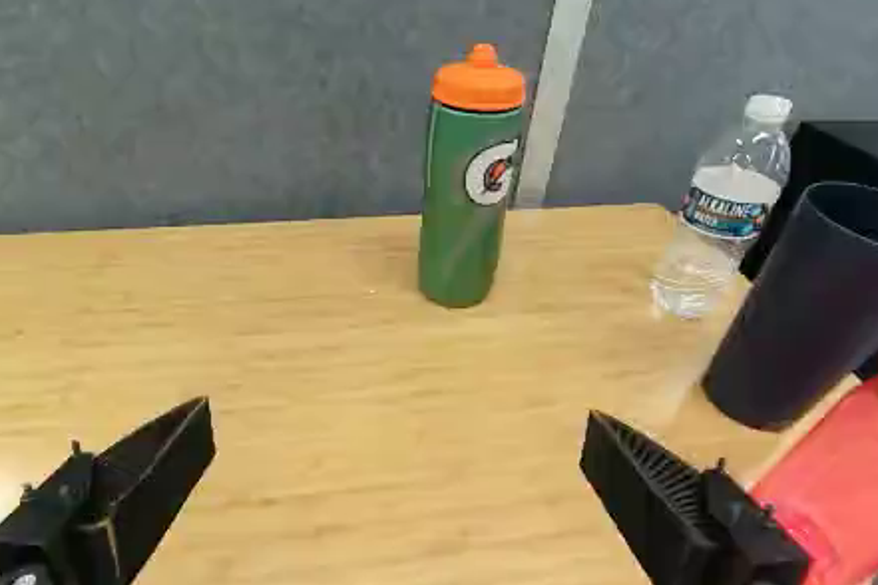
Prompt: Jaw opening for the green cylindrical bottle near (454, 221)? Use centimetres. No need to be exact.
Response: I'd put it at 7 centimetres.

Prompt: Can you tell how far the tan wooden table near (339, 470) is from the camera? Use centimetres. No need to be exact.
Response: Its depth is about 33 centimetres.

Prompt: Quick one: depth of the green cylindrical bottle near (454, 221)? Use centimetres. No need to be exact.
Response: The depth is 40 centimetres.

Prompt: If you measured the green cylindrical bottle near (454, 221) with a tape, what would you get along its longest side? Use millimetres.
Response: 220 millimetres, roughly.

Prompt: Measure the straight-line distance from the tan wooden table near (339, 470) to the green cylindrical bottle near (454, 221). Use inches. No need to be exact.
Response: That's roughly 9 inches.

